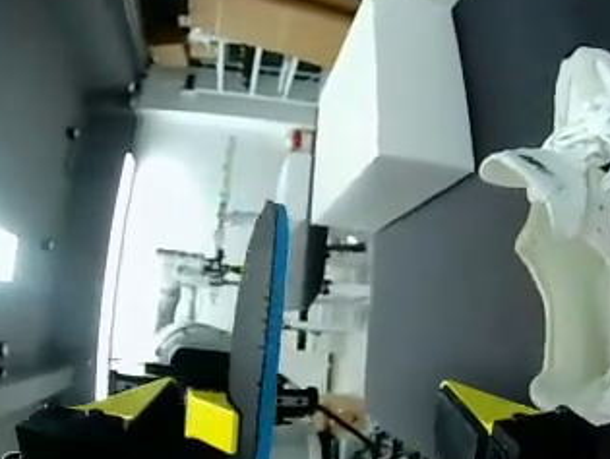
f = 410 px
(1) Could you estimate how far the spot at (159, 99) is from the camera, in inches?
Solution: 193.1 inches.
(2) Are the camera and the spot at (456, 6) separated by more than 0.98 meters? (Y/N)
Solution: N.
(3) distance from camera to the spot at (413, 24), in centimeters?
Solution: 54.4 centimeters.
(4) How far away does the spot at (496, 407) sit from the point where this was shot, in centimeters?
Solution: 8.7 centimeters.
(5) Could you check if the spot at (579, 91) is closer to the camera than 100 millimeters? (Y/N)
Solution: N.
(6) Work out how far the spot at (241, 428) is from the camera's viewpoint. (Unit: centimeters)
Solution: 16.3 centimeters.
